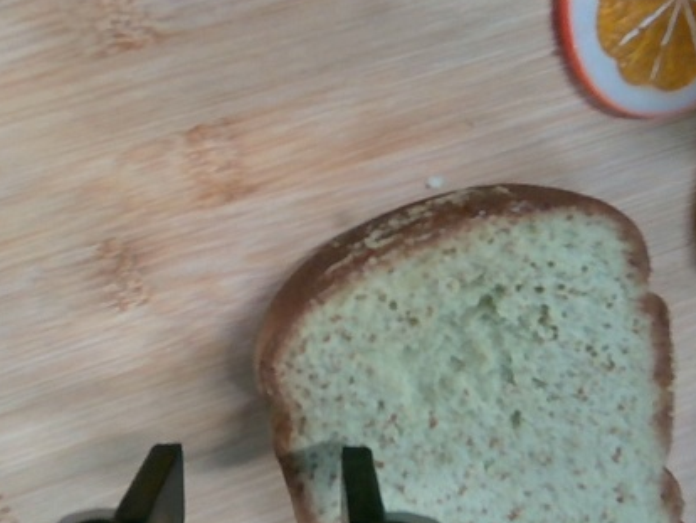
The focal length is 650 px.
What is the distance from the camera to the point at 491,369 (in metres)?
0.166

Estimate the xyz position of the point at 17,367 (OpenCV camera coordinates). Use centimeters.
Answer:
(-7.9, 2.5, 15.1)

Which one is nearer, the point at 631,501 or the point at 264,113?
the point at 264,113

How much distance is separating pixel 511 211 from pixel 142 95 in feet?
0.285

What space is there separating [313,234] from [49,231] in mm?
61

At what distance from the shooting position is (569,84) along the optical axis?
0.160 metres

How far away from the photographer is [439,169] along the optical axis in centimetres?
16.0

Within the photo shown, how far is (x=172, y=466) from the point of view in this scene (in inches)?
5.73

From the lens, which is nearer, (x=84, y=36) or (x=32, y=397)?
(x=84, y=36)

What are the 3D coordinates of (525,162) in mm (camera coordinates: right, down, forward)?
(44, -25, 165)

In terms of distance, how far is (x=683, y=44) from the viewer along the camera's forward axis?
0.159m

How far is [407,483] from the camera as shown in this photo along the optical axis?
0.565 ft

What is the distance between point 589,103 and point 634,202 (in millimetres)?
32

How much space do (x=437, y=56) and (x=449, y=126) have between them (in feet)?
0.055

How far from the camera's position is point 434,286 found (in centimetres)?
15.4

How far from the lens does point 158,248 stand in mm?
149

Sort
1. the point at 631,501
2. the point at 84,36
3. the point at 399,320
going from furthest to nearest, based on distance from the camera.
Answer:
1. the point at 631,501
2. the point at 399,320
3. the point at 84,36

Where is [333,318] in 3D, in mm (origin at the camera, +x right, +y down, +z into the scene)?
(-3, 13, 150)

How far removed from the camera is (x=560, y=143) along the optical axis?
16.5cm

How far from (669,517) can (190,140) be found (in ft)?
0.598

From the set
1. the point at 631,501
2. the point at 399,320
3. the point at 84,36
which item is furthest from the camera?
the point at 631,501

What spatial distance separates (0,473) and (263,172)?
4.03 inches
